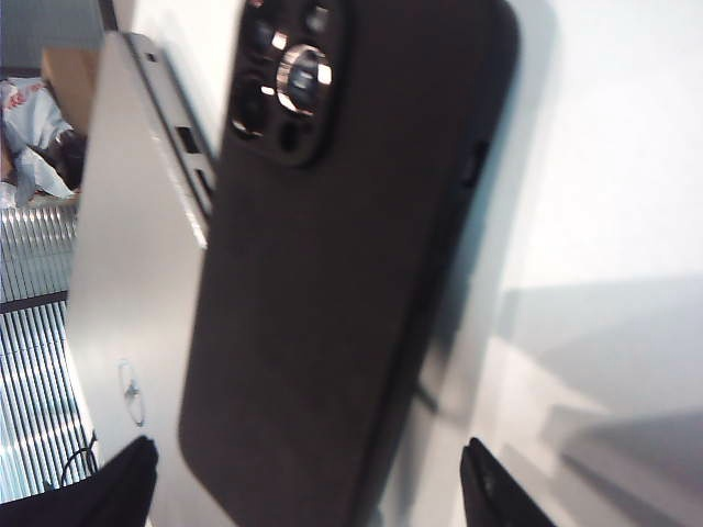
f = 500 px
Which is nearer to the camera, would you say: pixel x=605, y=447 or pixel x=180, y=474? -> Pixel x=605, y=447
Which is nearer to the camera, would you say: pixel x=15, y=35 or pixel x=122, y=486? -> Pixel x=122, y=486
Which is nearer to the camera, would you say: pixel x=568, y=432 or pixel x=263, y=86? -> Pixel x=568, y=432
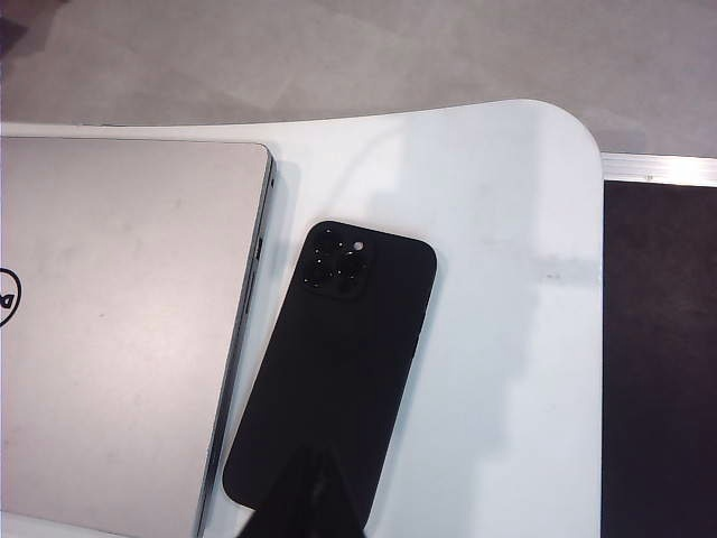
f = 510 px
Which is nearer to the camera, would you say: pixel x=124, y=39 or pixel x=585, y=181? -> Pixel x=585, y=181
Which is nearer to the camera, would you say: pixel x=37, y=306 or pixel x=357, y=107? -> Pixel x=37, y=306
